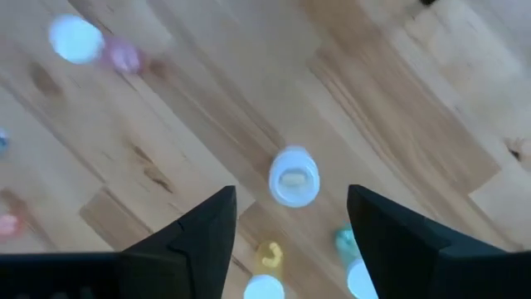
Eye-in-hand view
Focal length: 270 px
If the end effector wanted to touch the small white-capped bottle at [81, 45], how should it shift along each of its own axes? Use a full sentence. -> Using the gripper's own axes, the move from the fingertips to the small white-capped bottle at [81, 45] is 5.0 inches to the left, 2.3 inches up and 3.1 inches forward.
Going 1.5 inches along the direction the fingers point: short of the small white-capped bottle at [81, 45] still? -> Yes.
